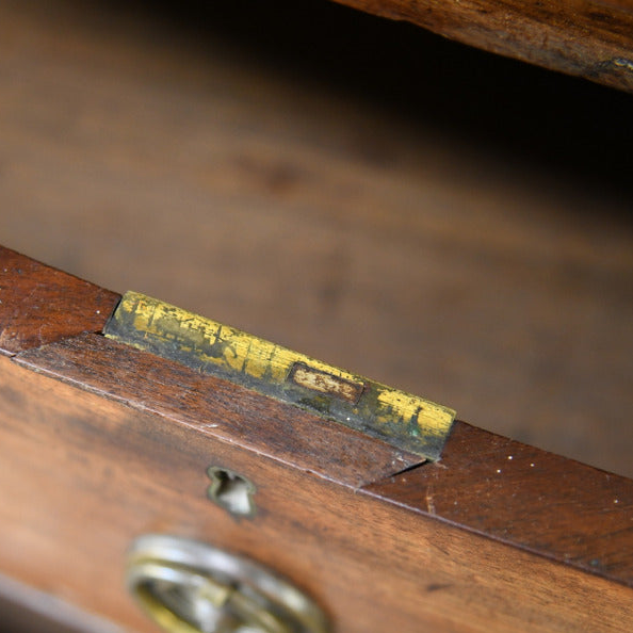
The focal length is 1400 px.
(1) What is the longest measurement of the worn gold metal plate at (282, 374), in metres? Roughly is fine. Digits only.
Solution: 0.07
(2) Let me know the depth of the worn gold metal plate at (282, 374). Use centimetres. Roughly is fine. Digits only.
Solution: 28
